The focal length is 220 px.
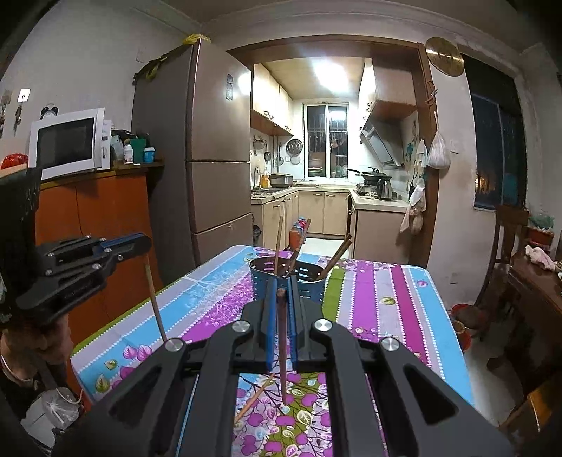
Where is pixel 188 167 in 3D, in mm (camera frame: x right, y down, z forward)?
(-442, -305, 910)

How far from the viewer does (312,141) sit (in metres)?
3.420

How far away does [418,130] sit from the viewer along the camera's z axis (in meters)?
1.386

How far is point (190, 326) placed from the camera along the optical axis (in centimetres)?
41.6

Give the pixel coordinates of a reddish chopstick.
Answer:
(283, 351)

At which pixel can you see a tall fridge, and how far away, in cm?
(211, 140), 98.6 cm

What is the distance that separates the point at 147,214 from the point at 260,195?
126.6cm

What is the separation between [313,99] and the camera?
3.136 metres

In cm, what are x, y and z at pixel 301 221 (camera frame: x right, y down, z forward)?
(27.2, -15.8, 309.1)

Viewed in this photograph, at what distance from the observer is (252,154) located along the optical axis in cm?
277.1

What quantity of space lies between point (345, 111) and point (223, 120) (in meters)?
2.869

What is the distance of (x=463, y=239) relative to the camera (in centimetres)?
119.2

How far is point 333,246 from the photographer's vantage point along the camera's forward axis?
115.34 inches

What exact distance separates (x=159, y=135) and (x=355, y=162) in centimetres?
308.3

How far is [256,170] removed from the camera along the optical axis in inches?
113.80

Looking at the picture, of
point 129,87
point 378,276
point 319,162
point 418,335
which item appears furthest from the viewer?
point 319,162

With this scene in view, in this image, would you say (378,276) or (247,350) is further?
(378,276)

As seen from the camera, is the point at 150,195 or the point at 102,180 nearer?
the point at 102,180

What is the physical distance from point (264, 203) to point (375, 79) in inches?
58.00
